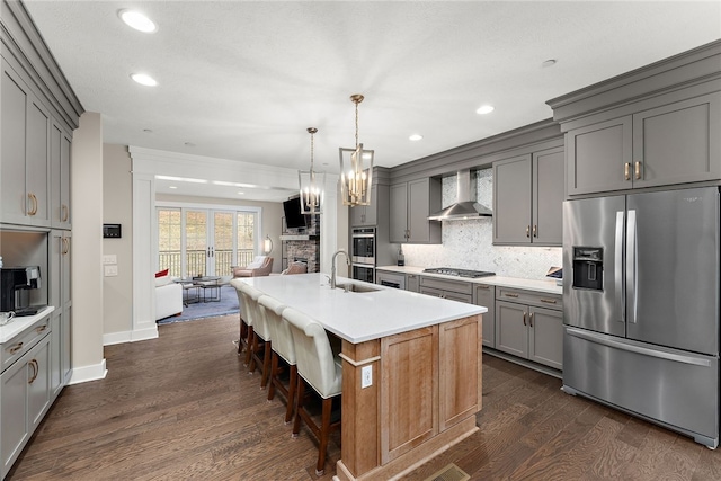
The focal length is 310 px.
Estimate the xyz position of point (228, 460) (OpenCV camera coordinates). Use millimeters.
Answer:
(-829, 1376, 1963)

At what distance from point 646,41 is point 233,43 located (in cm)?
262

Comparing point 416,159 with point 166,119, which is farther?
point 416,159

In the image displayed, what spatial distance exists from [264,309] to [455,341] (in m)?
1.54

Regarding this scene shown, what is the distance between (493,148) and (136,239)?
480 cm

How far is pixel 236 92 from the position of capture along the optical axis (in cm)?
267

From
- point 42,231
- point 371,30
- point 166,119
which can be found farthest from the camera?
point 166,119

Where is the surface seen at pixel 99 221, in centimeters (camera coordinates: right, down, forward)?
(-262, -19, 315)

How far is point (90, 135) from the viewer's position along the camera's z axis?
310 cm

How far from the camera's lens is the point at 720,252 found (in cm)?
206

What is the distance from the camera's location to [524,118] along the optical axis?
10.8ft

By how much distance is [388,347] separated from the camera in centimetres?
179

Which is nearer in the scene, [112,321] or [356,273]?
[112,321]

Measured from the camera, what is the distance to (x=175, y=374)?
10.5 ft

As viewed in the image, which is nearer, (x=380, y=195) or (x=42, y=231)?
(x=42, y=231)

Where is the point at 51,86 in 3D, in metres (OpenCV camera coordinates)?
(-2.26, -1.13, 2.29)

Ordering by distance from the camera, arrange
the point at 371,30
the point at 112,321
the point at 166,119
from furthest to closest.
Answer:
the point at 112,321
the point at 166,119
the point at 371,30

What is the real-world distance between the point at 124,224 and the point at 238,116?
2336mm

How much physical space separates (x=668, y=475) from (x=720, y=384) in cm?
75

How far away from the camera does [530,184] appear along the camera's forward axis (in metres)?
3.59

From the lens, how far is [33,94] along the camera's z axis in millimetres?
2088

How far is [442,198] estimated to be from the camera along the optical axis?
5113 mm

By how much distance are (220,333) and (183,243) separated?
5.46m
